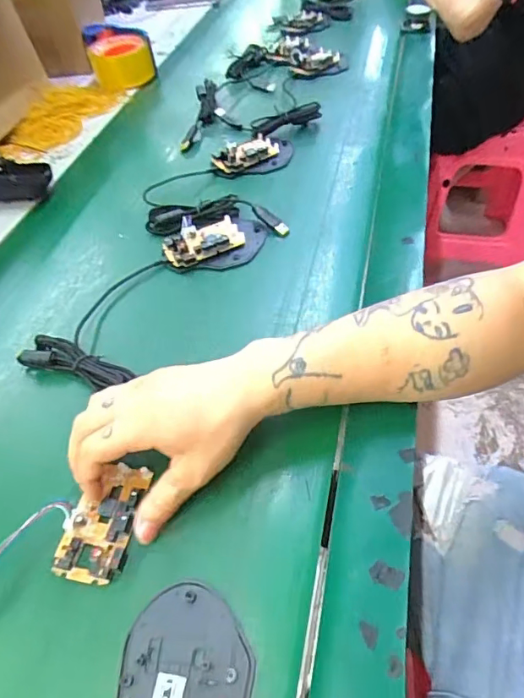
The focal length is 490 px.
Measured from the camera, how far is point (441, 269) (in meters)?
1.466

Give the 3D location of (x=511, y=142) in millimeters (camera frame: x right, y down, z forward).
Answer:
(606, -501, 1189)

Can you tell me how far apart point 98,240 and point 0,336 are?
152 millimetres

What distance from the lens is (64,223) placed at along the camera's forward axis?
23.02 inches

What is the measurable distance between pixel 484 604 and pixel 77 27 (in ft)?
3.383

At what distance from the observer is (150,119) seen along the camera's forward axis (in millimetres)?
793

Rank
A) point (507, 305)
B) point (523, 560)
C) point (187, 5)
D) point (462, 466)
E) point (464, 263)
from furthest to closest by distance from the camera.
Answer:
point (464, 263)
point (187, 5)
point (462, 466)
point (523, 560)
point (507, 305)

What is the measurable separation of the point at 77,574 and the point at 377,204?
17.98 inches

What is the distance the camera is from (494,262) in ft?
4.829

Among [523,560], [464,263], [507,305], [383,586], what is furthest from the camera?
[464,263]

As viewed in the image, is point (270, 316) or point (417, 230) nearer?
point (270, 316)

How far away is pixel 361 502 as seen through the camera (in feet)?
1.083

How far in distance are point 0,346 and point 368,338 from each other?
1.110 feet

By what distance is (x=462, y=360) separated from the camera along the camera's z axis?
1.103ft

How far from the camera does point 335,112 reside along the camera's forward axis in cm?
67.3

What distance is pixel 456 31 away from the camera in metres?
0.909

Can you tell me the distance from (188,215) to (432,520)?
0.400 m

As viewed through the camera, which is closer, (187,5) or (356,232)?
(356,232)

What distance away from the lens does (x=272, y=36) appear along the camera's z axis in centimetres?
91.2

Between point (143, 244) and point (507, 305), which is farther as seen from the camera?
point (143, 244)

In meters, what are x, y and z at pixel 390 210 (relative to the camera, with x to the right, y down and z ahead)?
(0.142, -0.153, 0.543)

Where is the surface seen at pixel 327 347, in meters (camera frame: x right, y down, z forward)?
(0.045, -0.001, 0.339)

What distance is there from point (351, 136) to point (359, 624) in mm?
571
